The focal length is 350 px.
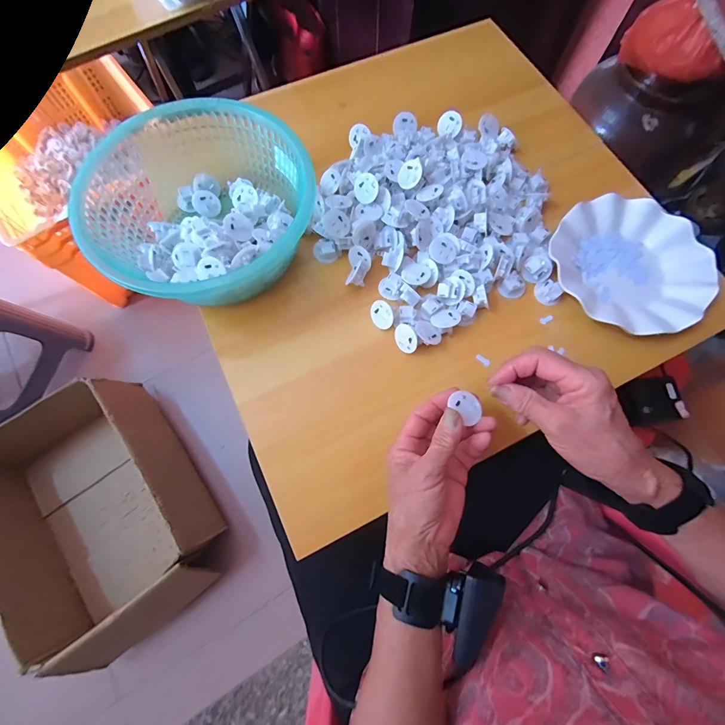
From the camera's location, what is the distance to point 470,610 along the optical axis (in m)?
0.28

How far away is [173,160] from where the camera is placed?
429 millimetres

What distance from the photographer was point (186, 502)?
2.338ft

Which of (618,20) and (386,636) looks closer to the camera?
(386,636)

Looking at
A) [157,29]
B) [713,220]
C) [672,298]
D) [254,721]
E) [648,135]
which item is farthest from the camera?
[713,220]

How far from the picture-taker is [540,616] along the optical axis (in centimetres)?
30.7

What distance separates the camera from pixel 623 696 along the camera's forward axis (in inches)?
8.93

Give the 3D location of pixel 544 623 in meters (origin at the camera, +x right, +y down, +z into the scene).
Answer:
(0.153, 0.220, 0.298)

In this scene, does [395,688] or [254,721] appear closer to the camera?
[395,688]

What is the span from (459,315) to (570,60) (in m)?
1.06

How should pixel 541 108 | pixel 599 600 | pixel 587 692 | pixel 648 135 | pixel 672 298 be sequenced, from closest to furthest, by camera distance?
pixel 587 692, pixel 599 600, pixel 672 298, pixel 541 108, pixel 648 135

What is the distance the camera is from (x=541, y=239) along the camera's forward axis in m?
0.44

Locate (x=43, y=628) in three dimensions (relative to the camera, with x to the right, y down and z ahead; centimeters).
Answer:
(-57.2, 47.7, 63.3)

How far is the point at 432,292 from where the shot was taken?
0.42 m

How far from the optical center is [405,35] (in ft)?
2.25

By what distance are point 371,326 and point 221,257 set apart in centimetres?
17.7

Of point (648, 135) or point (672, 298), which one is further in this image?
point (648, 135)

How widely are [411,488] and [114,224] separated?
0.42 m

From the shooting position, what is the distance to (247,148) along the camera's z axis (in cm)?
43.0

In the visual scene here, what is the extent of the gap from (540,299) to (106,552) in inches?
38.91

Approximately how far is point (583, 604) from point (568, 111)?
2.055 ft

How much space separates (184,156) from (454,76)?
0.41 meters

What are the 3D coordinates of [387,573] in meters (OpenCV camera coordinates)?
(0.021, 0.176, 0.295)
